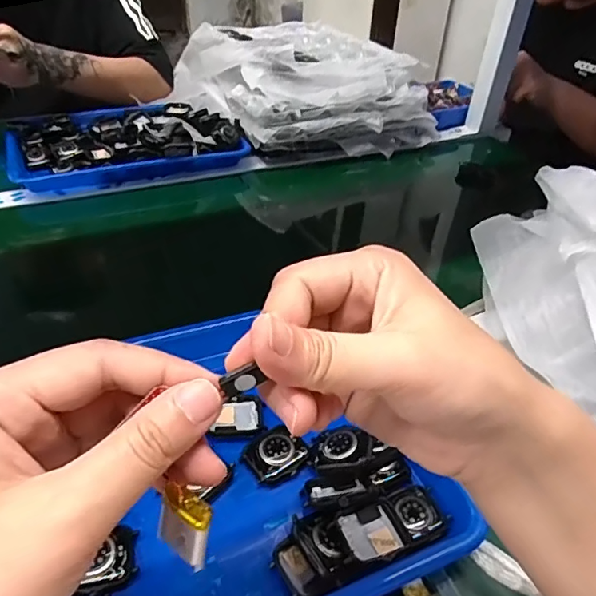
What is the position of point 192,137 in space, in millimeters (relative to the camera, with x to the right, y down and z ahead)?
(-149, -229, 733)

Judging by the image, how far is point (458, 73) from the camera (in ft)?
5.165

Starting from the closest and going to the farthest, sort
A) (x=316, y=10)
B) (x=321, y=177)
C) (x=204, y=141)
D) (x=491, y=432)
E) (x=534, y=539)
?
1. (x=491, y=432)
2. (x=534, y=539)
3. (x=204, y=141)
4. (x=321, y=177)
5. (x=316, y=10)

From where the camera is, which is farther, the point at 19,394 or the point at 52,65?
the point at 52,65

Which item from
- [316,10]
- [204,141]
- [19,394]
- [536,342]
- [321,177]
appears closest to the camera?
[19,394]

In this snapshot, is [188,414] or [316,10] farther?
[316,10]

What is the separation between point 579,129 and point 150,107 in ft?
2.317

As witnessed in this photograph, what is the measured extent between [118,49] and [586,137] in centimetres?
81.1

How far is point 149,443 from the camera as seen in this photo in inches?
5.79

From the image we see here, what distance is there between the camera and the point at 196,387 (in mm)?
160

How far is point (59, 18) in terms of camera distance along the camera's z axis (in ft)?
3.060

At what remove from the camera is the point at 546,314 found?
443 mm

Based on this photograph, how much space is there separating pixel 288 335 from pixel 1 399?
8.2 centimetres

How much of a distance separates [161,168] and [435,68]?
125.1cm

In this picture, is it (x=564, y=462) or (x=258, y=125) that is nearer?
(x=564, y=462)

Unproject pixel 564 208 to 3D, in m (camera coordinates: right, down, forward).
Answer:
(0.232, -0.078, 0.450)

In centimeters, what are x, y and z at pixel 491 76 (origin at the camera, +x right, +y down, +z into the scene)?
(32.5, -37.2, 86.5)

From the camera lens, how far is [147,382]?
0.161 m

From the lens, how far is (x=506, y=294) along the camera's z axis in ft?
1.524

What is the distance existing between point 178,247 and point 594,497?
3.123ft

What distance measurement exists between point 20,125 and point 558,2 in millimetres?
1008

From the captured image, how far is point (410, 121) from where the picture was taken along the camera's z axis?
32.24 inches

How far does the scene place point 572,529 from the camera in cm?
20.9
